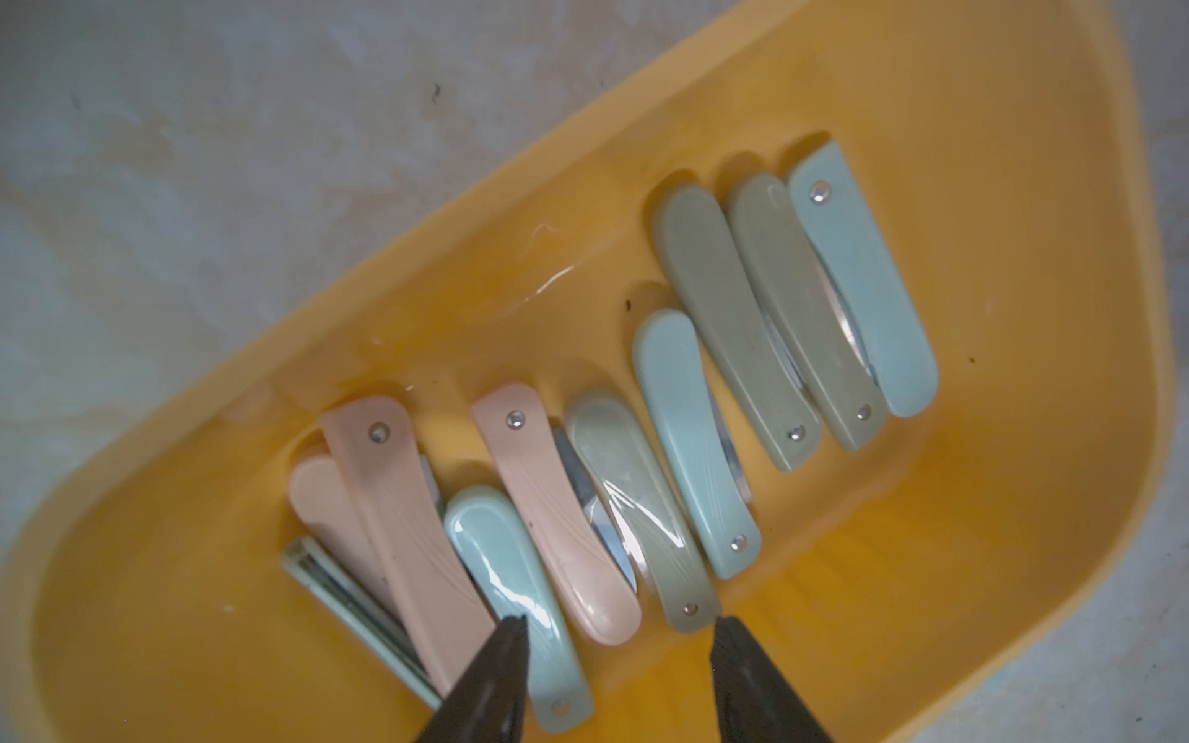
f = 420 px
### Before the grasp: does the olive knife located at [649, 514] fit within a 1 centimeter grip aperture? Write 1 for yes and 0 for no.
0

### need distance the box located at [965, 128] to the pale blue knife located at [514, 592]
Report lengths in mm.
~174 millimeters

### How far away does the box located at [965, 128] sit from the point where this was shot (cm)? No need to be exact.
~10 centimeters

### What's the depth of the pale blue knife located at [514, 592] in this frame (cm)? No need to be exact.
~14 centimeters

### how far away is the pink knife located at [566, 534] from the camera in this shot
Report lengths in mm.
~137 millimeters

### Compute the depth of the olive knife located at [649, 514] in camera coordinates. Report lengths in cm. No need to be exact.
~14 centimeters

